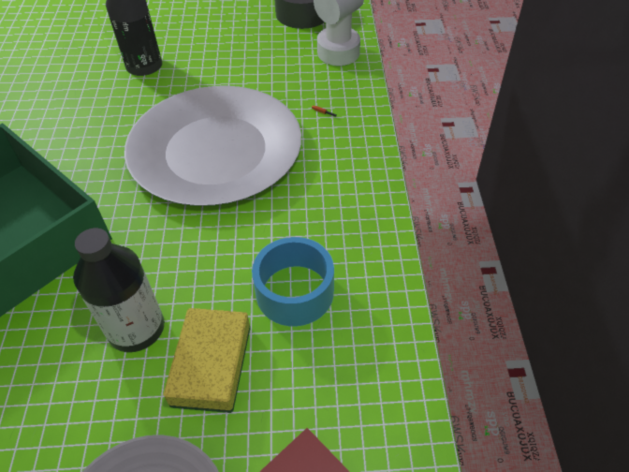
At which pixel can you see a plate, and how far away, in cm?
[212,145], 86.6 cm

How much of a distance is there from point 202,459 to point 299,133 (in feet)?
1.522

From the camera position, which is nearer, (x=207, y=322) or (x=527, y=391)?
(x=207, y=322)

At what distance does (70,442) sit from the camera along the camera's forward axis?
60.5cm

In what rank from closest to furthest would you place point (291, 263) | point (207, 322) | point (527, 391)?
point (207, 322), point (291, 263), point (527, 391)

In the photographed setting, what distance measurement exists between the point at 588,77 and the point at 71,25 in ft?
2.976

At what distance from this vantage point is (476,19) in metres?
2.255

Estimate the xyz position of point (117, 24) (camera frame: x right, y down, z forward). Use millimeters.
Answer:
(-295, -317, 911)

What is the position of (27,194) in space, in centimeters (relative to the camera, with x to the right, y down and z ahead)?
(-38.2, -5.5, 81.5)

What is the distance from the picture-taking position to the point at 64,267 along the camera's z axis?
0.731 meters

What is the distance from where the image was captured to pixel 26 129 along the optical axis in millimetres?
902

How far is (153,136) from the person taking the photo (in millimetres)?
870

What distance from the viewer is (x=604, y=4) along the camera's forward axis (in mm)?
942

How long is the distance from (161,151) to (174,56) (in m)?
0.236

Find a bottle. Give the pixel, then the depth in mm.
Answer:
[117,292], 582 mm

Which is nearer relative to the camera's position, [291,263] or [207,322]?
[207,322]

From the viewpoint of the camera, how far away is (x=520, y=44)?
131.6 cm

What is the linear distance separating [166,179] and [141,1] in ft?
0.957

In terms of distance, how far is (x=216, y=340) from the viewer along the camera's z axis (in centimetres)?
63.7

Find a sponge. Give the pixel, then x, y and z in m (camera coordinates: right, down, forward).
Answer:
[208,361], at (-0.109, 0.129, 0.622)
